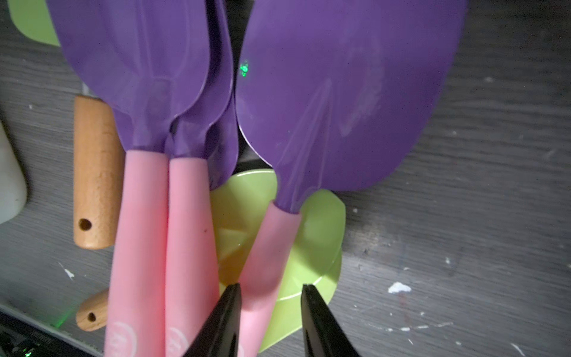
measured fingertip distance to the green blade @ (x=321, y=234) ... 3.4 cm.
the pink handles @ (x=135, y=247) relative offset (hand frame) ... Left: 6.1 cm / up: 2.5 cm / forward: 0.2 cm.
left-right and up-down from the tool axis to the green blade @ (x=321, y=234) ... Right: 2.2 cm / up: 2.0 cm.
